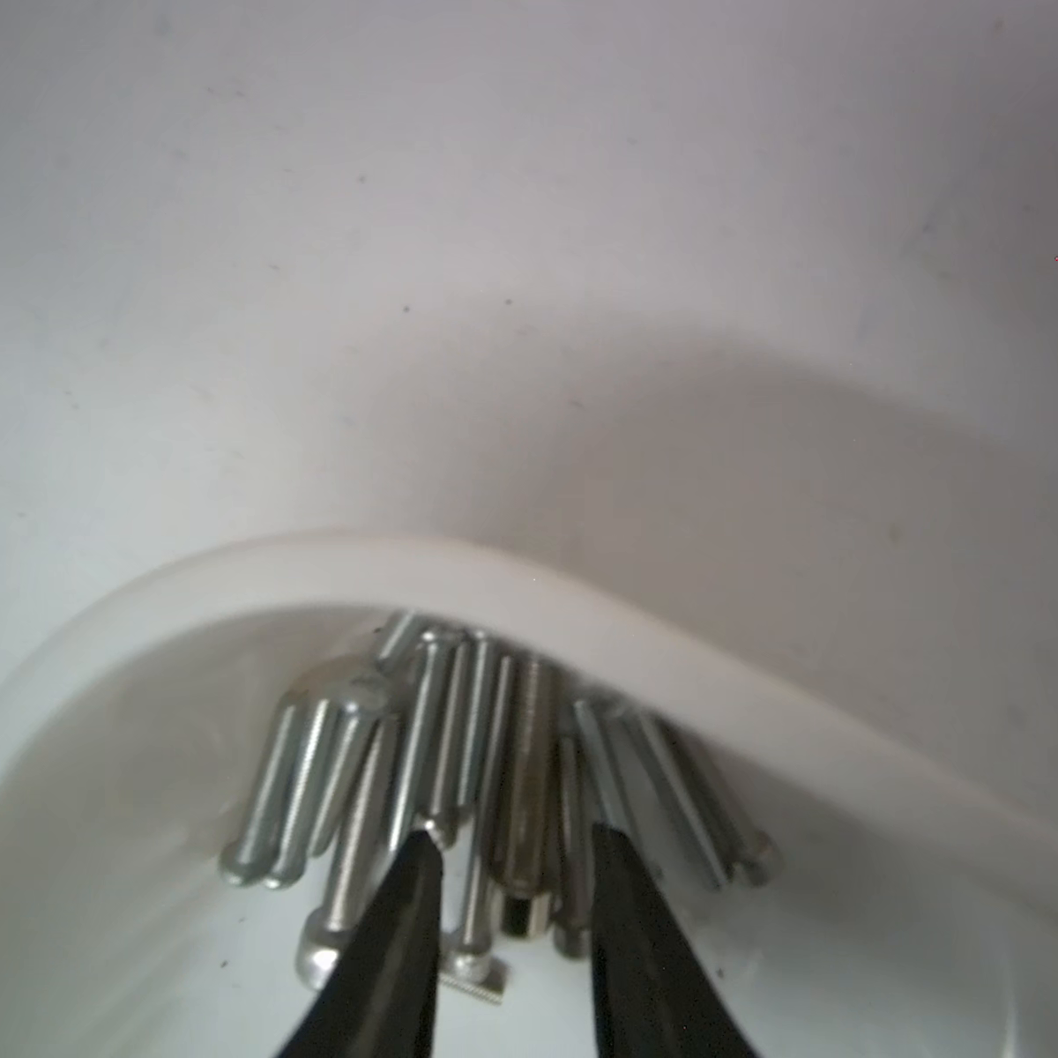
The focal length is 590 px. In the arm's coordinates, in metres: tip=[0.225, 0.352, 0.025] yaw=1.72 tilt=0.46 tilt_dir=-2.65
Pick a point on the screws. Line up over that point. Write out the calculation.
Screws: pixel (450, 732)
Spot straight below the gripper: (509, 838)
Gap right in the picture ≈ -0.012 m
Gap up in the picture ≈ 0.017 m
Picture right, in the arm's axes = (cos(yaw), sin(yaw)) = (cos(1.72), sin(1.72)) = (-0.149, 0.989)
Picture up, in the arm's axes = (-sin(yaw), cos(yaw)) = (-0.989, -0.149)
Move = gap right × picture right + gap up × picture up = -0.012 × (-0.149, 0.989) + 0.017 × (-0.989, -0.149) = (-0.015, -0.014) m
New position = tip + move = (0.225, 0.352) + (-0.015, -0.014) = (0.210, 0.338) m
Length of the move = √((-0.015)² + (-0.014)²) = 0.021 m
Lined up before the move (within 0.02 m)? 0.021 ≥ 0.02, so no
